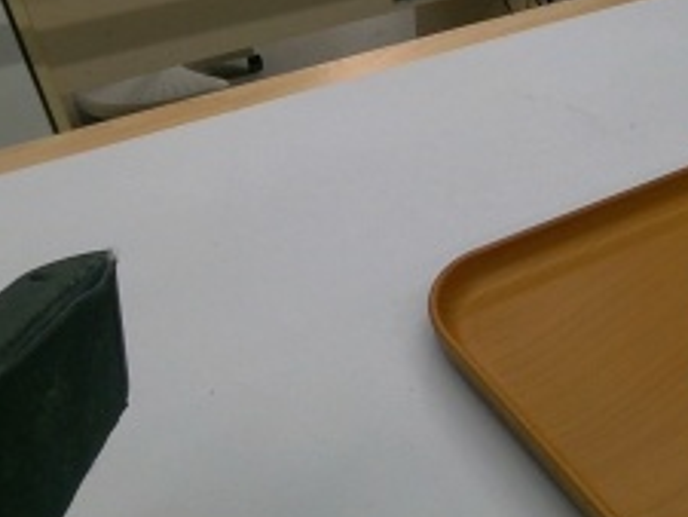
Need to know if point 252,298 is further from the camera than point 536,38.
no
quick q: point 405,130 under 20 centimetres from the cam?
no
So how far away from us is point 533,448 in this picture?
18 centimetres
Let me know the depth of point 129,126.
46 centimetres
Need depth of point 417,255 from the camera.
27 centimetres
In this picture, how far from the camera is point 227,466?
20 centimetres
How far apart, point to point, are point 252,298 and point 405,130?
15 centimetres
